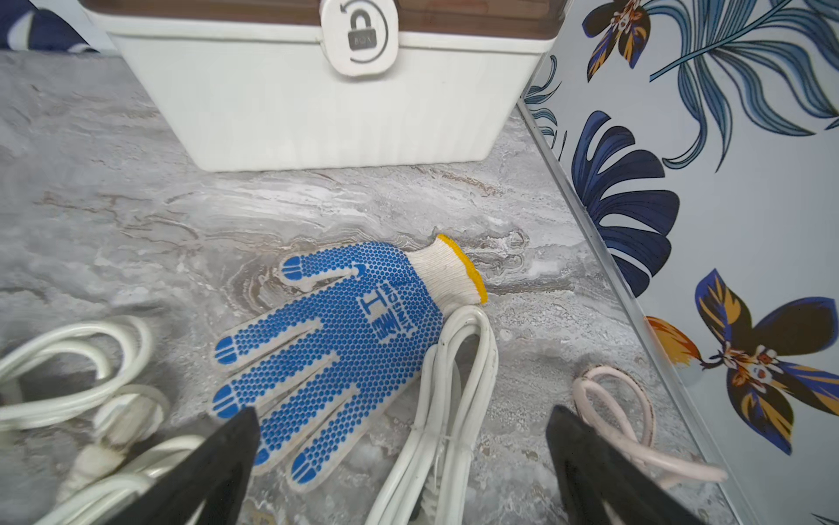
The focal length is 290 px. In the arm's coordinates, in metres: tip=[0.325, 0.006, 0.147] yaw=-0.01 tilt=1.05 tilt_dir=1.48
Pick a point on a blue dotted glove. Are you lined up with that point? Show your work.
Blue dotted glove: pixel (345, 337)
Spot straight below the gripper: (382, 446)
Gap right in the picture ≈ -0.034 m
Gap up in the picture ≈ 0.068 m
Picture right, in the arm's axes = (cos(yaw), sin(yaw)) = (cos(-0.01), sin(-0.01)) = (1.000, -0.010)
Picture up, in the arm's axes = (-sin(yaw), cos(yaw)) = (0.010, 1.000)
Move = gap right × picture right + gap up × picture up = -0.034 × (1.000, -0.010) + 0.068 × (0.010, 1.000) = (-0.033, 0.068) m
Target = tip + move = (0.325, 0.006) + (-0.033, 0.068) = (0.292, 0.074) m
Length of the move = √((-0.033)² + 0.068²) = 0.076 m
Lined up (within 0.02 m)? 0.076 ≥ 0.02, so no
